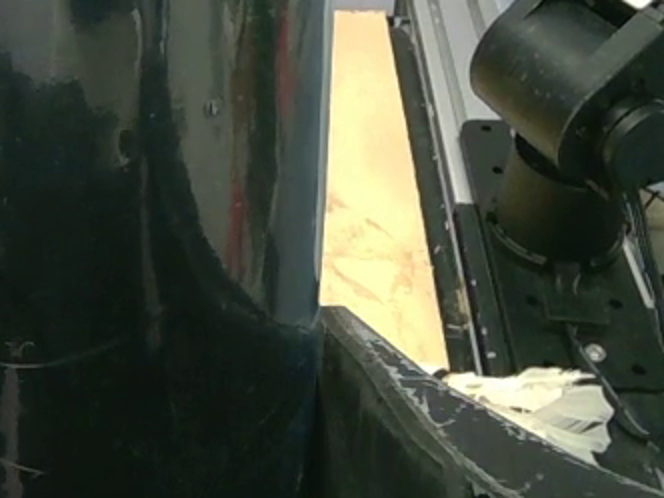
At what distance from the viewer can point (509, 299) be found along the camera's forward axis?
0.459 m

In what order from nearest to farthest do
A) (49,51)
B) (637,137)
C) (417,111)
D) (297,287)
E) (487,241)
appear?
(49,51), (297,287), (637,137), (487,241), (417,111)

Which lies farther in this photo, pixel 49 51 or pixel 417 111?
pixel 417 111

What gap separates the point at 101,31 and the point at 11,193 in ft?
0.065

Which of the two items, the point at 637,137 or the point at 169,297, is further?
the point at 637,137

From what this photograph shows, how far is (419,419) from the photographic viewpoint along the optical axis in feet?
0.343

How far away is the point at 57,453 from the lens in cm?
9.9

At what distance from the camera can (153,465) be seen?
0.338 ft

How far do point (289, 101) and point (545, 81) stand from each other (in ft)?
1.022

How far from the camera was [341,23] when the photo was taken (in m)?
0.663

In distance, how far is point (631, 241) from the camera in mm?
497

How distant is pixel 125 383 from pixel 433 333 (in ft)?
1.204

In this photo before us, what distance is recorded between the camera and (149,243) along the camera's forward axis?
93 millimetres

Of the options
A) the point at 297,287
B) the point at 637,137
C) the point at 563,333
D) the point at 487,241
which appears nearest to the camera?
the point at 297,287

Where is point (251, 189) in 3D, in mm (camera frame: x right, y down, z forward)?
(-10, -7, 98)

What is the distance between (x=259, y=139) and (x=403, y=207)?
42.8 centimetres

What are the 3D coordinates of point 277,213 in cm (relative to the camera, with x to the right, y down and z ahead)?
(-0.7, -0.4, 10.2)

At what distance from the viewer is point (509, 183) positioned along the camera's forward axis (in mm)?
469

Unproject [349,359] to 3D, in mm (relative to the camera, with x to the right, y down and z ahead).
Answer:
(2, 15, 123)

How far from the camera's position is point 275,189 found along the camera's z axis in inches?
3.99

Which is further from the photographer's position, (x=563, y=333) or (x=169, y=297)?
(x=563, y=333)

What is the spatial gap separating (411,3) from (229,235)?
617 millimetres

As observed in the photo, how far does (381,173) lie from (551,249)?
0.121 m
